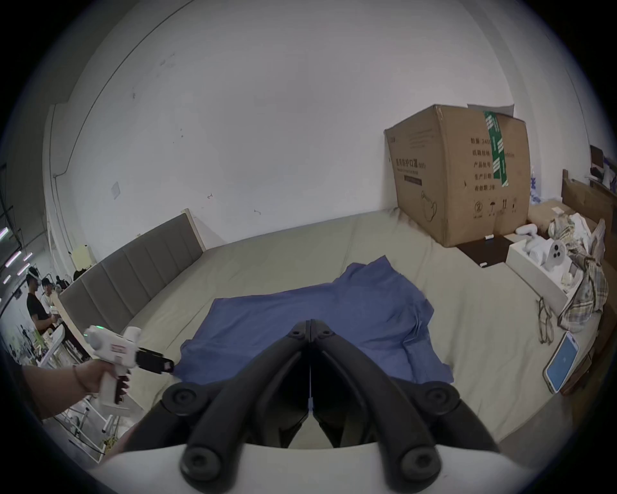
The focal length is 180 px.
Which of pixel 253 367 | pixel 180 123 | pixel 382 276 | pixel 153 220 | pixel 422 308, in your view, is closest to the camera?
pixel 253 367

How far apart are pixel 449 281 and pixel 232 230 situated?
4.384ft

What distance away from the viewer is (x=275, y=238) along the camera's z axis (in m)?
1.106

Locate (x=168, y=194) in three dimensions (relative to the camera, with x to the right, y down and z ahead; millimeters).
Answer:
(-1194, -447, 1214)

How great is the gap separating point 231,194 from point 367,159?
93.2 centimetres

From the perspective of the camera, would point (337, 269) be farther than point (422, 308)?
Yes

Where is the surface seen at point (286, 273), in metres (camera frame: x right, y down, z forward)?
(-0.084, 0.099, 0.689)

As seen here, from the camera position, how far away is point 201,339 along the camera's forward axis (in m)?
0.442

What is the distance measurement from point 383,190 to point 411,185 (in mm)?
297

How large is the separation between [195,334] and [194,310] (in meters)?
0.154

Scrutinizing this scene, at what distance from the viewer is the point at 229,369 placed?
337 mm

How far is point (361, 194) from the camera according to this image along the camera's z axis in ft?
3.593

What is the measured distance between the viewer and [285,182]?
1112 millimetres

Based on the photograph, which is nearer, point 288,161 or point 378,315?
point 378,315

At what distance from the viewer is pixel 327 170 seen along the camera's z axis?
3.462 ft

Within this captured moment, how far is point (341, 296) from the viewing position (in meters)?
0.489

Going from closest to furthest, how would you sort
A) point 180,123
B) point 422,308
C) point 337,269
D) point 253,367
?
point 253,367
point 422,308
point 337,269
point 180,123

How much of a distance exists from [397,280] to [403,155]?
0.668 meters

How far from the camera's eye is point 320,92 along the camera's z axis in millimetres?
838

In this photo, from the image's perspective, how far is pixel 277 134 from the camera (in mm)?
980

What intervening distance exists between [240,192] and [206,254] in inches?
21.21

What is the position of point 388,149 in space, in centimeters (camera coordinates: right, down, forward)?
(49.6, -60.2, 95.0)

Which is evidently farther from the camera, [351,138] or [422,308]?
[351,138]
